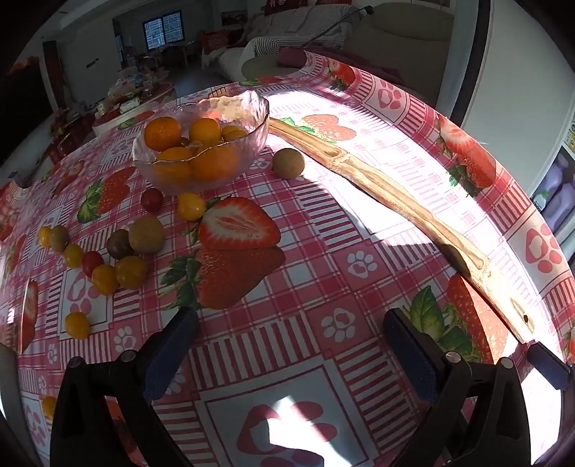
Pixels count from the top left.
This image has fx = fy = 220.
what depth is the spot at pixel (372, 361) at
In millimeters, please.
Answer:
The camera is separated from the spot at pixel (372, 361) by 96 millimeters.
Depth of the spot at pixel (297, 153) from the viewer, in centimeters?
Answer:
The camera is separated from the spot at pixel (297, 153) by 16.0 centimeters.
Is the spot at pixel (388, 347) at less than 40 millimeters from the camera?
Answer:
no
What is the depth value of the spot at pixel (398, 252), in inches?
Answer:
The distance from the camera to the spot at pixel (398, 252) is 5.2 inches.
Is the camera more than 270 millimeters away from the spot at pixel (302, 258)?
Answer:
no
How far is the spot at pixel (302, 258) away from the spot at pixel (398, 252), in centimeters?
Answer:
The distance from the spot at pixel (302, 258) to the spot at pixel (398, 252) is 6.3 centimeters.
